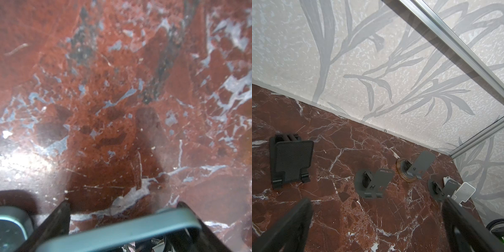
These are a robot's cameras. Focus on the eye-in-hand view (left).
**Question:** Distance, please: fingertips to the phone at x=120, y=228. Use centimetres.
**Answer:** Roughly 4.1 cm.

